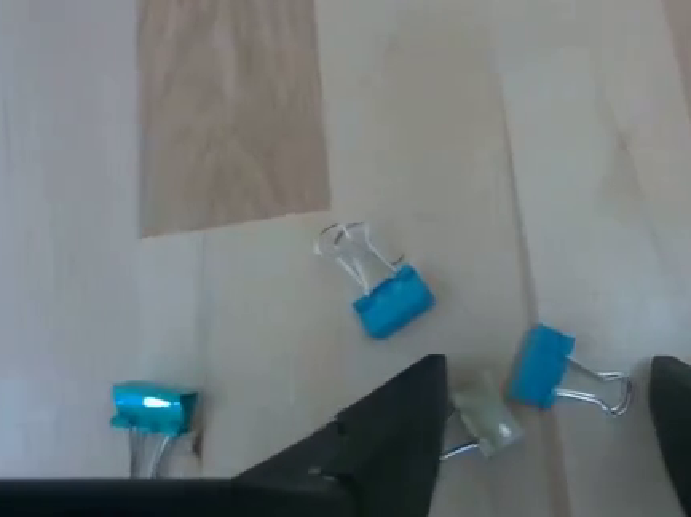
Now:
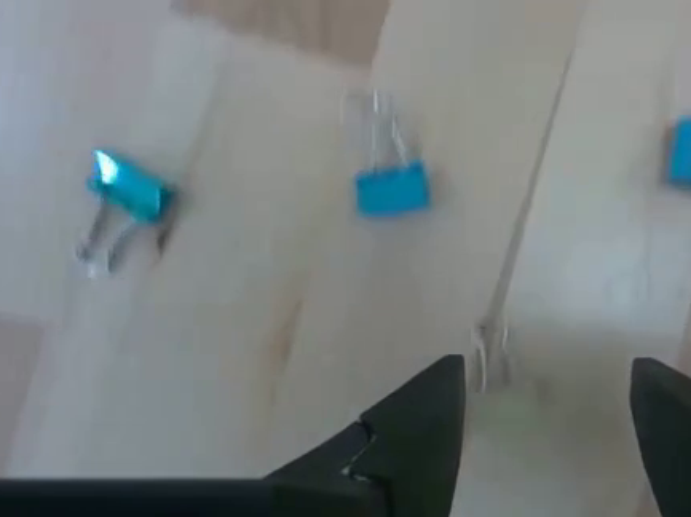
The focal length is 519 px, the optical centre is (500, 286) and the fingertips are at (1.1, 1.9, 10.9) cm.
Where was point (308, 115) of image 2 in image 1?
[289, 269]
